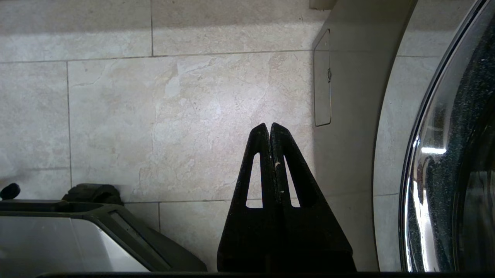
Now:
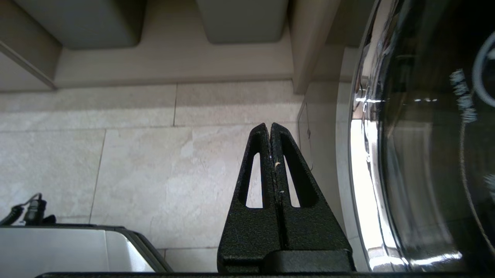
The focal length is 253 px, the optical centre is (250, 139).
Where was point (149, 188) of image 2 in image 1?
[131, 136]
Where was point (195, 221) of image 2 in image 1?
[189, 172]
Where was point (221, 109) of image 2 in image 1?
[212, 31]
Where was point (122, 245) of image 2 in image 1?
[94, 234]
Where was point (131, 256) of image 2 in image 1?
[106, 245]
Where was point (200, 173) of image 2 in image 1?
[190, 118]
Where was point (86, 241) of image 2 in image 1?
[49, 230]
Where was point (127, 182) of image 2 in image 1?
[105, 129]
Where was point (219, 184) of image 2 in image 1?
[214, 131]
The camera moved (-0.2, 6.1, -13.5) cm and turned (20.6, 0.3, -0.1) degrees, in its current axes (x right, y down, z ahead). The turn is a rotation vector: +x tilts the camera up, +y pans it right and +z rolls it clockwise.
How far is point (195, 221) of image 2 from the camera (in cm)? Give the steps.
In image 1: (189, 172)
Lens distortion: small
Corrected for the turn = (189, 172) rotated by (-20.6, -0.3, 0.1) degrees = (180, 274)
Parallax in y = 274 - 221 = 53 px
Pixels from centre = 274 - 139 = 135 px
Depth = (focal length * move down - pixels from centre * move ahead) / parallax = (253 * 6.1 - 135 * (-13.5)) / 53 = (1543.3 - (-1822.5)) / 53 = 3365.8 / 53 = 63.5 cm
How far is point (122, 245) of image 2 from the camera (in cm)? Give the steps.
In image 1: (94, 234)
Lens distortion: small
Corrected for the turn = (94, 234) rotated by (-20.6, -0.3, 0.1) degrees = (53, 361)
Parallax in y = 361 - 245 = 116 px
Pixels from centre = 361 - 139 = 222 px
Depth = (focal length * move down - pixels from centre * move ahead) / parallax = (253 * 6.1 - 222 * (-13.5)) / 116 = (1543.3 - (-2997)) / 116 = 4540.3 / 116 = 39.1 cm
